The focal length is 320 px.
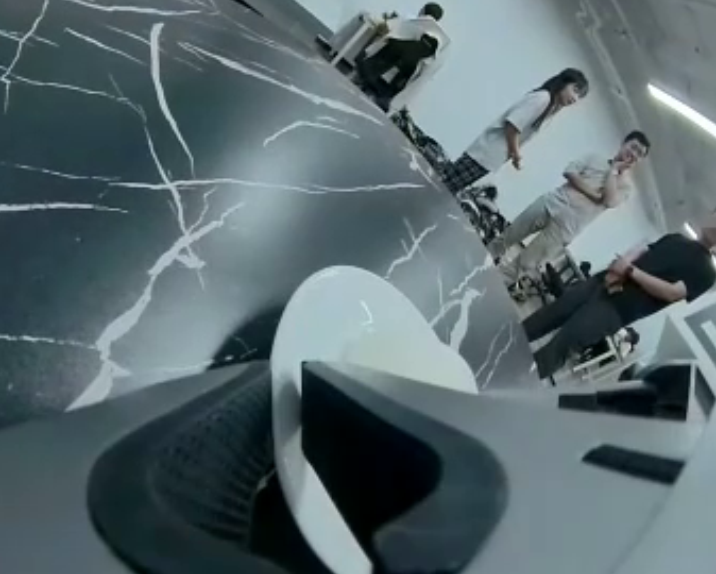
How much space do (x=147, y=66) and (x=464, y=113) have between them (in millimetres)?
4555

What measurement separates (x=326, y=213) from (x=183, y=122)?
0.12m

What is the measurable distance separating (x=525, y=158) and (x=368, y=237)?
508.5cm

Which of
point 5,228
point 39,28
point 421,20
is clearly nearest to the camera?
point 5,228

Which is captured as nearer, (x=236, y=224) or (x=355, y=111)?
(x=236, y=224)

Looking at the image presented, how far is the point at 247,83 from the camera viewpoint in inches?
9.73

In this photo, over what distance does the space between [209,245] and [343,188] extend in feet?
0.54

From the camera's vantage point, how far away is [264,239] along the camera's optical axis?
18.1cm

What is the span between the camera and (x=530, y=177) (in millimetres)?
4555

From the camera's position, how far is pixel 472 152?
2050 millimetres

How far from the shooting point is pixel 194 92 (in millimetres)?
186

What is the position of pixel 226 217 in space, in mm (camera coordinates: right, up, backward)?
(-72, 37, -165)

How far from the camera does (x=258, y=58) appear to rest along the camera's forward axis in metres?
0.29

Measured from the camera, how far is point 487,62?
341.7cm

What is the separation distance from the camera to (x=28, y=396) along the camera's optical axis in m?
0.07

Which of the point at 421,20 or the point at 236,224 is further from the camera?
the point at 421,20

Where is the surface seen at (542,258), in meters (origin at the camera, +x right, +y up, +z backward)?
(1.411, 0.170, -2.381)

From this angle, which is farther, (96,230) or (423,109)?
(423,109)

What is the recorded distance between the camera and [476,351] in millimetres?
340

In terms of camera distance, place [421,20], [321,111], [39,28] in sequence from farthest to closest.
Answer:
[421,20]
[321,111]
[39,28]

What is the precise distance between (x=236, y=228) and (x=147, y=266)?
59 mm

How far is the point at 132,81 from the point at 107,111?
4.1 centimetres

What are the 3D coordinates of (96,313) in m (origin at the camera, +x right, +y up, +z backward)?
(-0.094, -0.014, -0.096)
